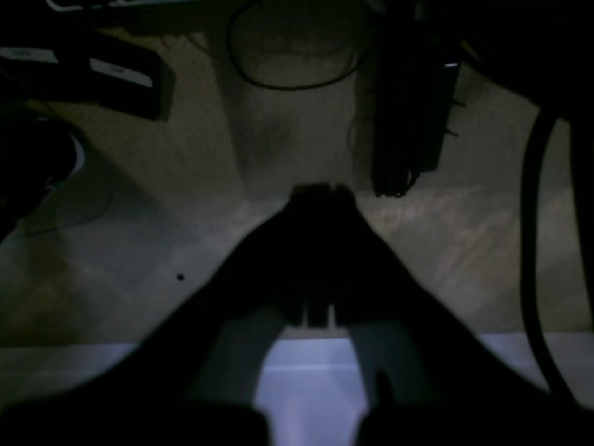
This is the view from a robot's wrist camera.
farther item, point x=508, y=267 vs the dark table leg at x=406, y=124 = point x=508, y=267
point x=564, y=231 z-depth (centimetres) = 88
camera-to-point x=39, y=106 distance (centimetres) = 65
